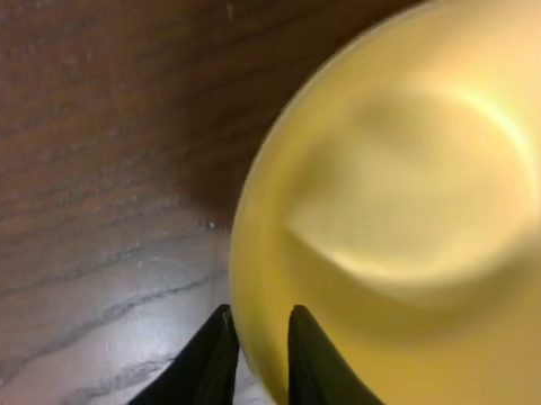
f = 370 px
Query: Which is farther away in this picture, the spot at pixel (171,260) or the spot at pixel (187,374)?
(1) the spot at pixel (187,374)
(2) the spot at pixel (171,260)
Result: (2) the spot at pixel (171,260)
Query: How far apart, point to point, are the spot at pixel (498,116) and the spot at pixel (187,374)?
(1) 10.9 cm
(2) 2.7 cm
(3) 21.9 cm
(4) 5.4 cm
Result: (1) 10.9 cm
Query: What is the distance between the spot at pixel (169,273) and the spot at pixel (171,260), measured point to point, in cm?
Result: 0.5 cm.
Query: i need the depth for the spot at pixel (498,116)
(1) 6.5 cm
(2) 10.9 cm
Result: (2) 10.9 cm
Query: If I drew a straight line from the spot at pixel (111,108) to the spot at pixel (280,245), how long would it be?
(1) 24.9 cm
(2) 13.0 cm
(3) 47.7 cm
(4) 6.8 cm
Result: (4) 6.8 cm
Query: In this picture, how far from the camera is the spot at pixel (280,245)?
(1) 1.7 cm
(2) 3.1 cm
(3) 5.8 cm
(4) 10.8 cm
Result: (4) 10.8 cm
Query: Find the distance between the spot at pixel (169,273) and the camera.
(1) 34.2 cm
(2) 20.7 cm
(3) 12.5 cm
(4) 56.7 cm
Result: (3) 12.5 cm
